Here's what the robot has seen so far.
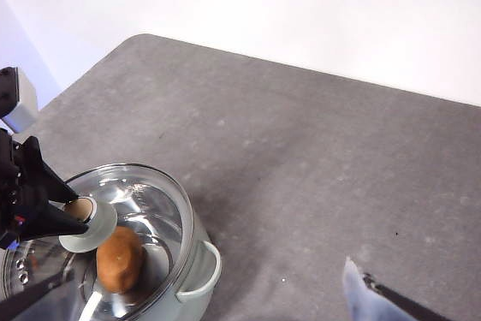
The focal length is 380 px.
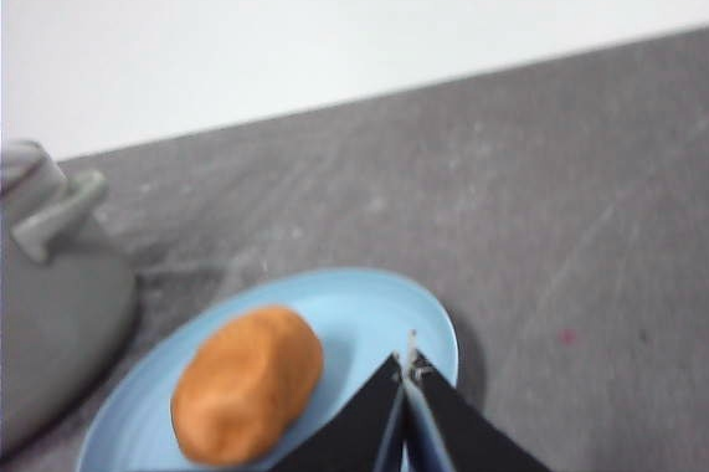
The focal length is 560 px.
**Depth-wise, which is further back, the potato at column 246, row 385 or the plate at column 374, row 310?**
Between the potato at column 246, row 385 and the plate at column 374, row 310, the object deeper in the scene is the plate.

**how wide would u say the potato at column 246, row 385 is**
The width across the potato at column 246, row 385 works out to 59 millimeters.

